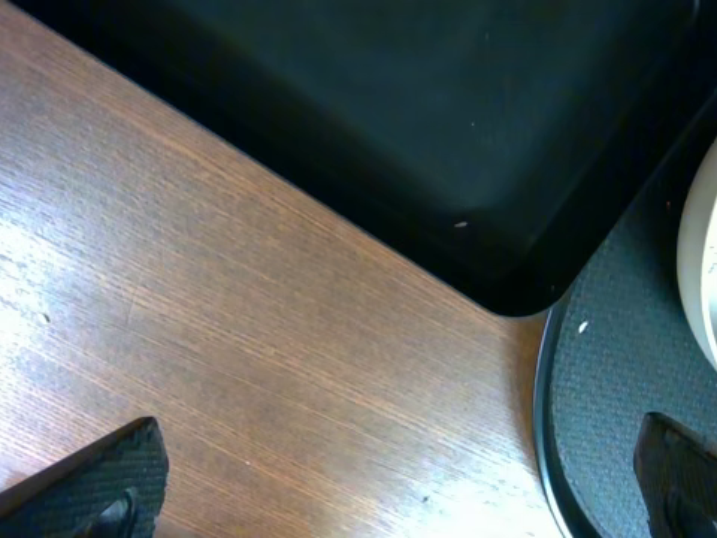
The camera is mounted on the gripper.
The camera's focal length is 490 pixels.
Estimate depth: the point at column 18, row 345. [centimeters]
Looks like 25.9cm.
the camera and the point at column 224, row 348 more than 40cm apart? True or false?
false
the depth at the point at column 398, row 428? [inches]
Somewhere near 10.4in.
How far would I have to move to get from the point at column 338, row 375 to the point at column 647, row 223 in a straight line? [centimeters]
Straight line: 17.9cm.
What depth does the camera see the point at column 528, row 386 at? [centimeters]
Somewhere near 25.8cm.
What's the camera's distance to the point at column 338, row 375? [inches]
Estimated at 10.2in.
